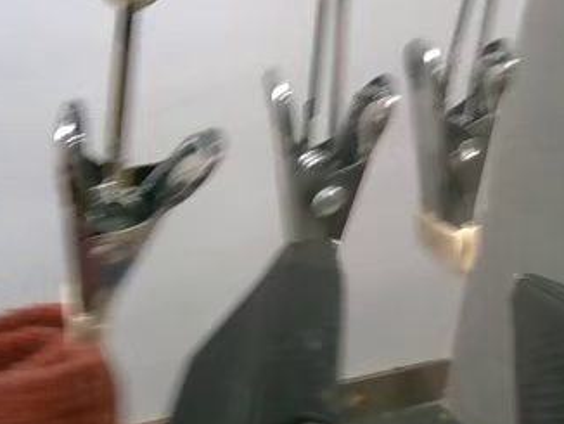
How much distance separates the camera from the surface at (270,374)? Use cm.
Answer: 6.9 cm or so.
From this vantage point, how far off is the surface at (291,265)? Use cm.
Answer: 8.9 cm from the camera.
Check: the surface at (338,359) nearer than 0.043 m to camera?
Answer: No
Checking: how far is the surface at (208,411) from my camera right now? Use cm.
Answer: Roughly 6.6 cm.
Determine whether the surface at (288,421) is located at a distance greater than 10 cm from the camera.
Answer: No
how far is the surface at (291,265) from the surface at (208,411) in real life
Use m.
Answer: About 0.027 m.
